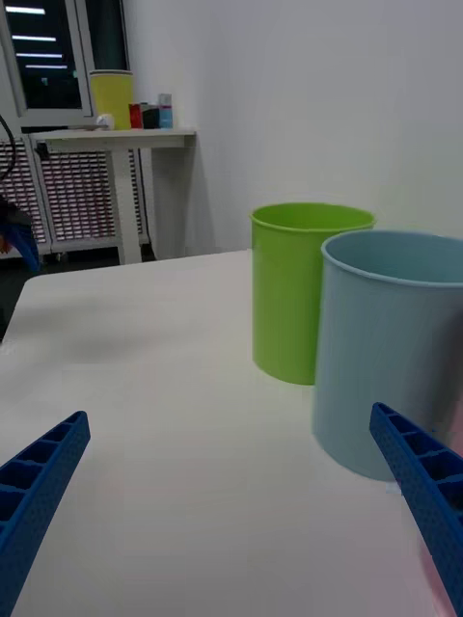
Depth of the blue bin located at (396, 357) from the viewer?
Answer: 12.6in.
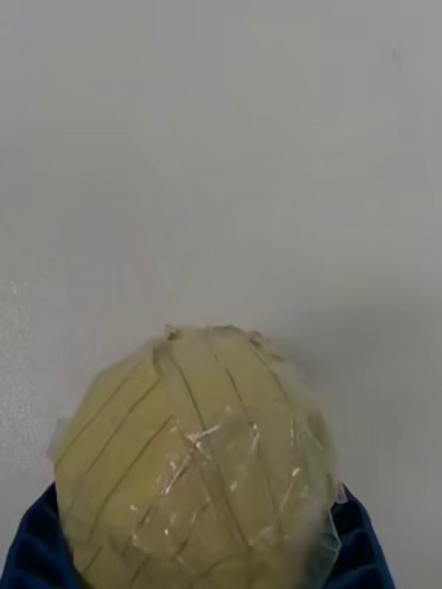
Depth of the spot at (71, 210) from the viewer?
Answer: 6.4in.
